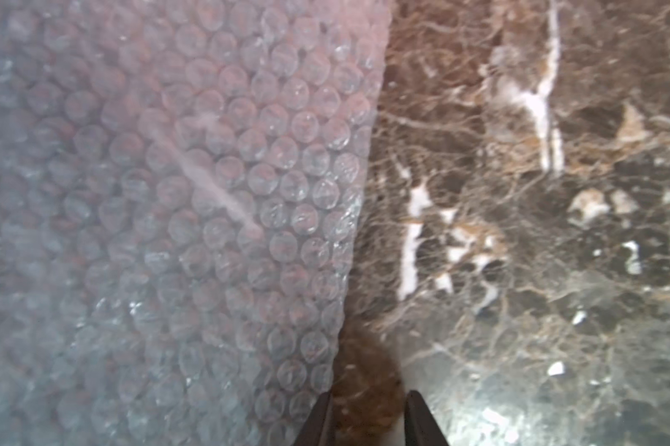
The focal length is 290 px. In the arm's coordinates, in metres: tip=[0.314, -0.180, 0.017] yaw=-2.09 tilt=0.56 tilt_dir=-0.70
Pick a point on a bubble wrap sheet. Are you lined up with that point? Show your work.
Bubble wrap sheet: at (170, 125)
Where the gripper would land: (367, 402)
Offset right in the picture: about -0.066 m
Offset up in the picture: about 0.088 m
Picture right, in the arm's axes = (cos(yaw), sin(yaw)) = (cos(-2.09), sin(-2.09)) = (-0.496, -0.868)
Picture up, in the arm's axes = (-sin(yaw), cos(yaw)) = (0.868, -0.496)
Move = offset right * picture right + offset up * picture up = -0.066 * (-0.496, -0.868) + 0.088 * (0.868, -0.496) = (0.109, 0.014) m
Goal = tip + move = (0.314, -0.180) + (0.109, 0.014) = (0.423, -0.166) m
Distance to move = sqrt(0.109^2 + 0.014^2) = 0.110 m
Lined up (within 0.02 m)? 0.110 >= 0.02, so no
